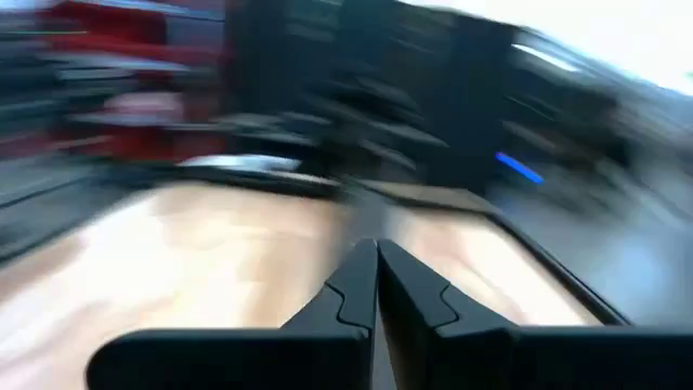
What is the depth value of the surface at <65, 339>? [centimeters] That's 30.6 cm.
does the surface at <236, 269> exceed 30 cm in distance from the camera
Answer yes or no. Yes.
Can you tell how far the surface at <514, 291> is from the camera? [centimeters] About 48.7 cm from the camera.
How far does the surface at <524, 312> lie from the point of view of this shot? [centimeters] Close to 44.0 cm.
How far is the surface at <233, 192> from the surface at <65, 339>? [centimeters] About 43.7 cm.
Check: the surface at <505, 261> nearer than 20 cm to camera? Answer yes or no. No.
